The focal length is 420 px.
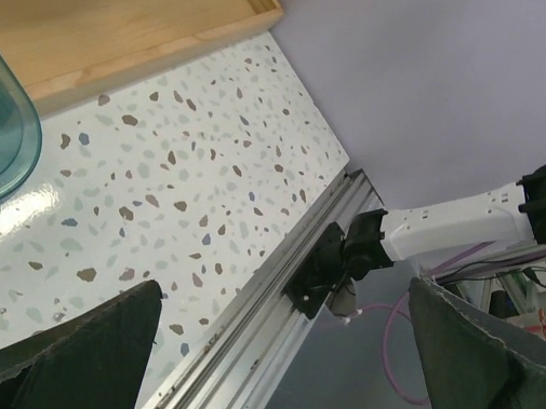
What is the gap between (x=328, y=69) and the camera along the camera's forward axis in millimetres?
855

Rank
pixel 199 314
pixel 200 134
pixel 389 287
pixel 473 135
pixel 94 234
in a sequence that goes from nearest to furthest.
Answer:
pixel 94 234
pixel 199 314
pixel 200 134
pixel 473 135
pixel 389 287

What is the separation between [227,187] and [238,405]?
0.301 m

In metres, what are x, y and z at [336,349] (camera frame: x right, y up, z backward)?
(0.104, -0.236, -0.674)

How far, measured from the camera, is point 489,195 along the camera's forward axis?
495 mm

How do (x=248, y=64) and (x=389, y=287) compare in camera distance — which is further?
(x=389, y=287)

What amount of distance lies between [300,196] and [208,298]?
0.278m

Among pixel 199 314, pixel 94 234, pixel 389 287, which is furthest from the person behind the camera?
pixel 389 287

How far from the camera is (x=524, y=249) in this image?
2.629ft

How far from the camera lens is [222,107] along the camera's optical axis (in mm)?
693

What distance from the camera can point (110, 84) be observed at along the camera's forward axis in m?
0.538

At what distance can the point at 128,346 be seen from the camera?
12.1 centimetres

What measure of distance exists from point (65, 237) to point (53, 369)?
1.338 feet

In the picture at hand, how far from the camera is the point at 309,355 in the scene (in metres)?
0.628

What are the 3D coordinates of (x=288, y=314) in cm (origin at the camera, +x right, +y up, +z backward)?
(2.3, -16.5, -62.9)

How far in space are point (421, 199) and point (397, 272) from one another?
0.167 m

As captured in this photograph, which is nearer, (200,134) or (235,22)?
(200,134)

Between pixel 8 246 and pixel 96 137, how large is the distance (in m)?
0.163

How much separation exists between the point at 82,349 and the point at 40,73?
487 millimetres

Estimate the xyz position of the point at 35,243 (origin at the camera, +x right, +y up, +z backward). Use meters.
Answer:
(-0.235, -0.039, -0.434)

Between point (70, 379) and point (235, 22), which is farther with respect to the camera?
point (235, 22)

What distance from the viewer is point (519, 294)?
1330 millimetres

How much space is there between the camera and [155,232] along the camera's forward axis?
1.739ft
